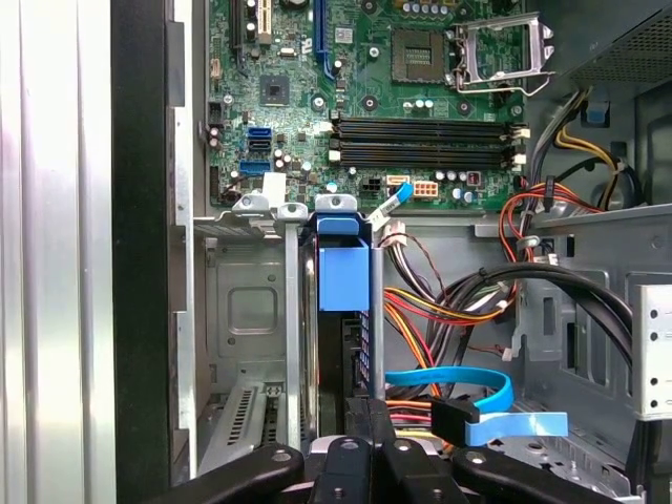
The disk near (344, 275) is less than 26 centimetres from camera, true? Yes.
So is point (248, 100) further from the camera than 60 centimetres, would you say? No.
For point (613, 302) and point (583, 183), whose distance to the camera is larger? Point (583, 183).
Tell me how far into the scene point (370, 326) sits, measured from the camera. 18.1 centimetres.
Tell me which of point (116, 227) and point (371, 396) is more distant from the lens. Point (371, 396).
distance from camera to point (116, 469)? 14.5 centimetres.
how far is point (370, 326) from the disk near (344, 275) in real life 2.7 centimetres.
